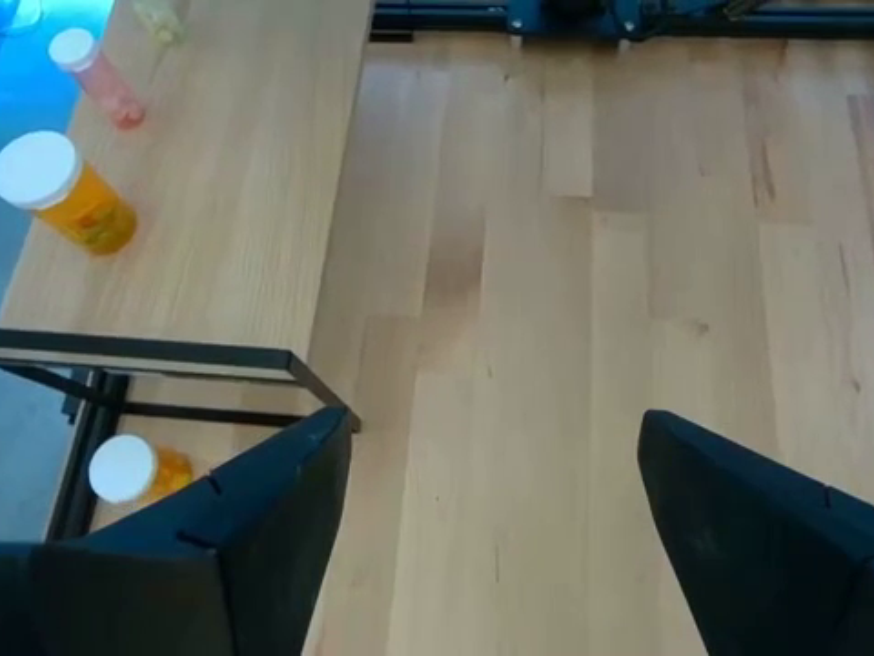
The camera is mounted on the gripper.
* **the small orange bottle at (48, 183) width (cm):** 3.9
* **3D dist the small orange bottle at (48, 183) to the pinkish bottle at (77, 53) (cm):** 9.3
* **viewer distance to the small orange bottle at (48, 183) (cm):** 31.6
